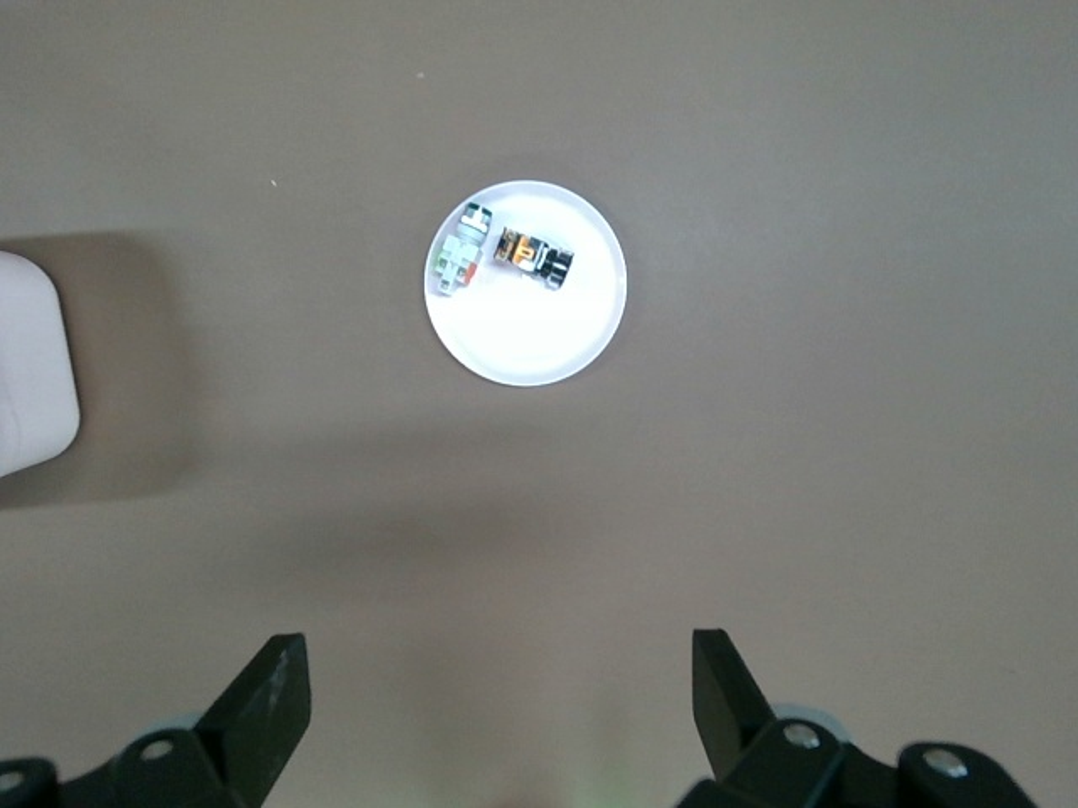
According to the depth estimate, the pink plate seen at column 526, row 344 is 0.61 metres from the camera.
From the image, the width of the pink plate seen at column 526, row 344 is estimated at 0.19 metres.
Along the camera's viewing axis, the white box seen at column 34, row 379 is 0.57 metres out.
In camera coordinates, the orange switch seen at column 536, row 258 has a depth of 0.57 metres.
